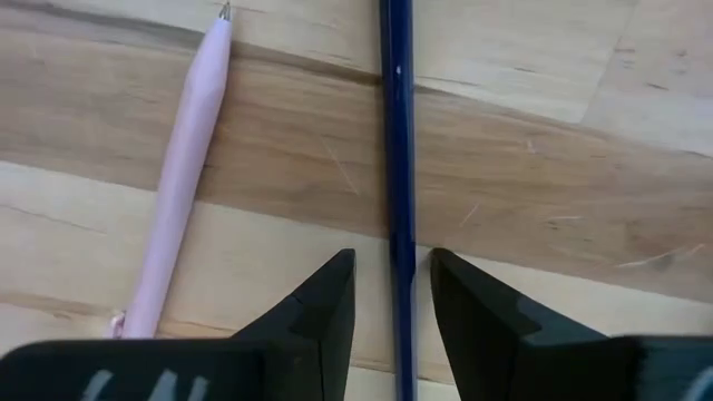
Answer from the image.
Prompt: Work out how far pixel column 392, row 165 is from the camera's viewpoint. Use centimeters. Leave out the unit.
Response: 9.8

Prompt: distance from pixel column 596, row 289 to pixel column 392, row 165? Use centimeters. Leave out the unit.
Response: 8.5

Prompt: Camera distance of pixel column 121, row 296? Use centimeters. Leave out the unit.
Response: 11.8

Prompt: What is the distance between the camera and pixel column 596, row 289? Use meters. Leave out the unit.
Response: 0.122

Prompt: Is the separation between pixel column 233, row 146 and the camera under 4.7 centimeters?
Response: No

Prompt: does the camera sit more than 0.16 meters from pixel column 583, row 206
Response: No

